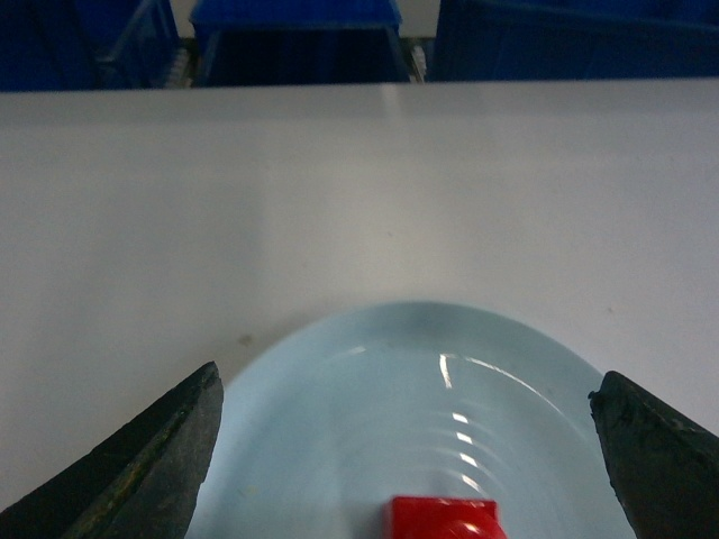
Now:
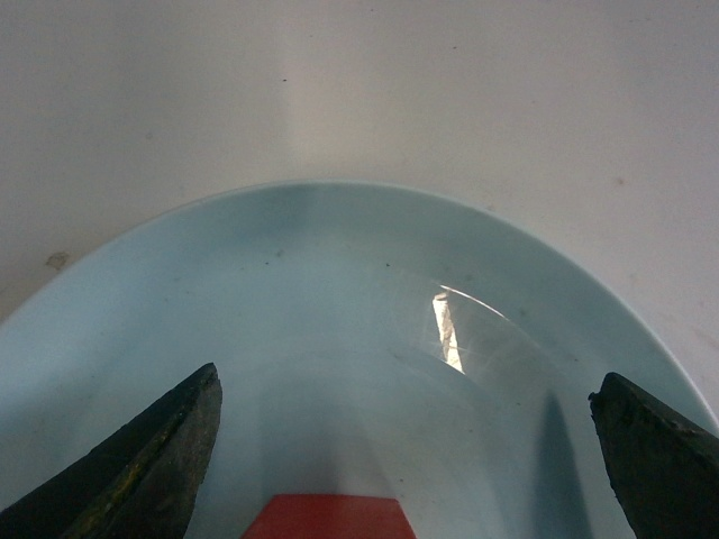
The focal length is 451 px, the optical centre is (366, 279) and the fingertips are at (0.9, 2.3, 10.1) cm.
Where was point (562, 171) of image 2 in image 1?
[572, 302]
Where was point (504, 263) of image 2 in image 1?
[538, 357]
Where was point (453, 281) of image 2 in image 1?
[505, 368]
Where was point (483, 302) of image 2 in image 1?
[525, 383]
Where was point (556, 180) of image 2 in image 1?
[569, 308]
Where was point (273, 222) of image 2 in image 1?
[392, 324]
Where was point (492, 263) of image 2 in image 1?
[530, 357]
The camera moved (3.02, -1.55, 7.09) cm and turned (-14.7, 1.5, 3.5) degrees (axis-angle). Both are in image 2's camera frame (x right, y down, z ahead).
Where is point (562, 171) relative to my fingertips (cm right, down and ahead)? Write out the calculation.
In image 1: (572, 302)
Lens distortion: small
With the camera's turn undone = (572, 302) rotated by (14.7, -1.5, -3.5) degrees = (560, 173)
Disparity in x = 560 − 562 = -2 px, too small to triangulate
Estimated depth ≈ 14.5 cm
Right of the camera = (x − centre x) × depth ÷ focal length = (562 − 366) × 14.5 ÷ 451 = 6.3 cm
Down from the camera = (y − centre y) × depth ÷ focal length = (171 − 279) × 14.5 ÷ 451 = -3.5 cm
Offset = (right, down, depth) − fingertips = (6.3, -3.5, 14.5) − (0.9, 2.3, 10.1) = (5.4, -5.8, 4.4) cm
Between the fingers? no
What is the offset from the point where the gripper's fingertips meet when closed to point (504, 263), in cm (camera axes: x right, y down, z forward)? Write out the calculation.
In image 1: (538, 357)
Lens distortion: small
With the camera's turn undone = (538, 357) rotated by (14.7, -1.5, -3.5) degrees = (524, 230)
Disparity in y = 230 − 263 = -33 px
Pixels from centre = 230 − 279 = -49 px
Depth = (focal length × move down − pixels from centre × move ahead) ÷ disparity = (451 × (-1.55) − (-49) × 7.09) ÷ (-33) = (-699.05 − (-347.41)) ÷ (-33) = -351.64 ÷ (-33) = 10.7 cm
Right of the camera = (x − centre x) × depth ÷ focal length = (504 − 366) × 10.7 ÷ 451 = 3.3 cm
Down from the camera = (y − centre y) × depth ÷ focal length = (263 − 279) × 10.7 ÷ 451 = -0.4 cm
Offset = (right, down, depth) − fingertips = (3.3, -0.4, 10.7) − (0.9, 2.3, 10.1) = (2.4, -2.7, 0.6) cm
Between the fingers? no
